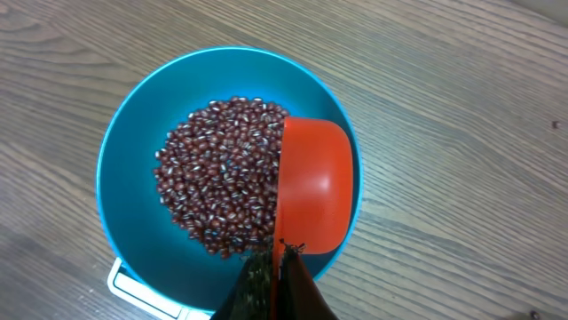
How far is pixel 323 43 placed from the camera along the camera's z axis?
11.60 inches

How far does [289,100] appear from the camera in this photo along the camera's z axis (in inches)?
8.88

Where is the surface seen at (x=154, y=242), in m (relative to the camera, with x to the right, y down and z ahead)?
(-0.088, 0.058, 0.200)

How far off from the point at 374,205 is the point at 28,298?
0.34 m

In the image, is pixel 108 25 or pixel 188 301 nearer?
pixel 188 301

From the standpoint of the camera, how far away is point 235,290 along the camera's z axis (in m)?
0.07

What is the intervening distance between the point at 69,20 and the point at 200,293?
313mm

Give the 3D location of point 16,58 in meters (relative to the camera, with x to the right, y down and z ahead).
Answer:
(-0.277, -0.105, 0.298)

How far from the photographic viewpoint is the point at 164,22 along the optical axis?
0.30 m

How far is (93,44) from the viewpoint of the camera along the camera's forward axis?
0.981 ft

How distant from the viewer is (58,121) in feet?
0.95

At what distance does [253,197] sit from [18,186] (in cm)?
24.7

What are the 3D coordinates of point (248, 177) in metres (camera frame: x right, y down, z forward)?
(-0.026, 0.014, 0.224)

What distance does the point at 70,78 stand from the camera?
295mm

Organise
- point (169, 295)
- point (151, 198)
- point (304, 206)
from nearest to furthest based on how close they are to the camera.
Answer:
point (304, 206), point (169, 295), point (151, 198)

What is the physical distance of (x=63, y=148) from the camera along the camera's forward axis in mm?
286

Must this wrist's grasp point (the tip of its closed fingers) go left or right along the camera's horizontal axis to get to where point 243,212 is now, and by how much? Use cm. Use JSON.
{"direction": "left", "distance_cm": 2.9}

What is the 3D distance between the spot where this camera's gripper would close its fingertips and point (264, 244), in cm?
13.4

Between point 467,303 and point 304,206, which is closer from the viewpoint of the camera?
point 304,206

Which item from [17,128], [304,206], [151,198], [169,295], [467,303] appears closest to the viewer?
[304,206]

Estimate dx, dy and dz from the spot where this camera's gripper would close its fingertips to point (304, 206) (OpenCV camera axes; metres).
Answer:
(0.009, -0.017, 0.015)

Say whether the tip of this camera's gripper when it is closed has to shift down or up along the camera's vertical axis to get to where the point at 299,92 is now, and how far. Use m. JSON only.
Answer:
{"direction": "up", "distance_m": 0.083}

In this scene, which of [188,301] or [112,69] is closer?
[188,301]

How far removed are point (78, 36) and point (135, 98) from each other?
0.615 ft

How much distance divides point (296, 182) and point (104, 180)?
0.455 feet

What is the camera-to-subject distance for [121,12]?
30.3cm

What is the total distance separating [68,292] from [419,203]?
34.3cm
